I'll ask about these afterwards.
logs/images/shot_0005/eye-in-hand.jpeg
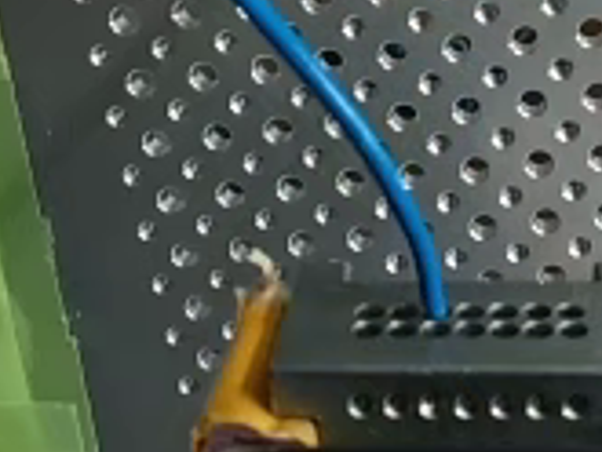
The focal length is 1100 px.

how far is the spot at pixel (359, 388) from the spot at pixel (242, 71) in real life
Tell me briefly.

approx 24.0 cm

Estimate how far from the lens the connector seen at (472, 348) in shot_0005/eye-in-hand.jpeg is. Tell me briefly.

Depth: 11.2 cm.

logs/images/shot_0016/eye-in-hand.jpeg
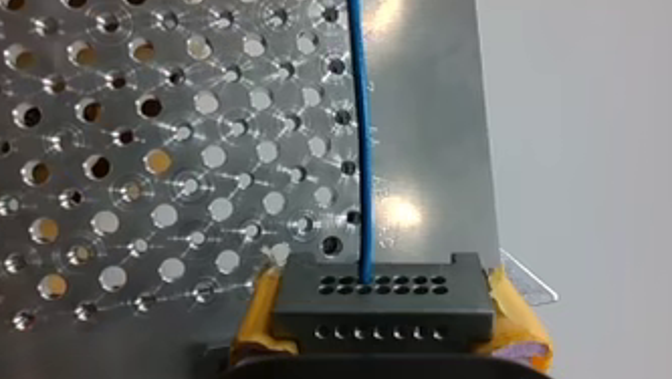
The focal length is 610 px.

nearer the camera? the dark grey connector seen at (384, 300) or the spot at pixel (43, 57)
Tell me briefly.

The dark grey connector seen at (384, 300) sits closer.

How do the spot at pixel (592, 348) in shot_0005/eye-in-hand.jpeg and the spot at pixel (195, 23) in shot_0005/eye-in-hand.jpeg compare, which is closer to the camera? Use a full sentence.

The spot at pixel (592, 348) in shot_0005/eye-in-hand.jpeg is nearer the lens.

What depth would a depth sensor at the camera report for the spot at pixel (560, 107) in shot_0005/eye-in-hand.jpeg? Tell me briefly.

Close to 32.7 cm.

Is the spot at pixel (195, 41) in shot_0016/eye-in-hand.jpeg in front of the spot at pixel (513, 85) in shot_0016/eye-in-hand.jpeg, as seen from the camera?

yes

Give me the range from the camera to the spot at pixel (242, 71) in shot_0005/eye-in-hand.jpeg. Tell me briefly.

Looks like 34.2 cm.

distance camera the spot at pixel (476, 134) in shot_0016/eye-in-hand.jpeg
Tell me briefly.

25.1 cm.

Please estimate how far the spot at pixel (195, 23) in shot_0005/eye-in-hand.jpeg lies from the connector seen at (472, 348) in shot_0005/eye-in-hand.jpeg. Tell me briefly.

Roughly 24.6 cm.

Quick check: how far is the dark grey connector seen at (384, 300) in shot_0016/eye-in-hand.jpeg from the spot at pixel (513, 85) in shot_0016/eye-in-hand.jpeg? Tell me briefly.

I'd say 18.9 cm.

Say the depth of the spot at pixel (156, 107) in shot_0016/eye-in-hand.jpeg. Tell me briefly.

Looks like 22.5 cm.

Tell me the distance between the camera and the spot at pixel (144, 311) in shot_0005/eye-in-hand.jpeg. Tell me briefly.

I'd estimate 38.6 cm.

